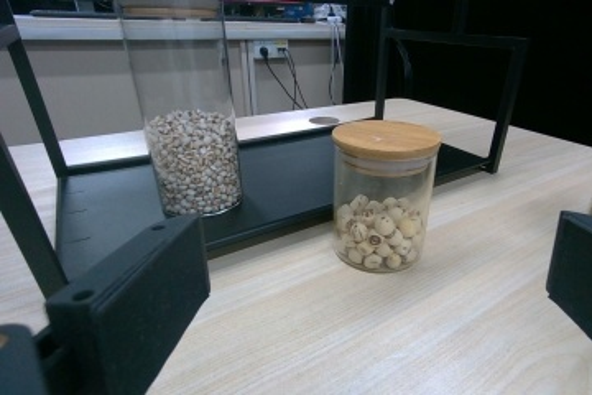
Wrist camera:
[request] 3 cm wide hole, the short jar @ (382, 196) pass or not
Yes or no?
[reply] No.
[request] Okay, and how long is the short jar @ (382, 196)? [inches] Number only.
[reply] 4.0
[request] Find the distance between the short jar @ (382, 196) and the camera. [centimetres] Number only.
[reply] 21.4
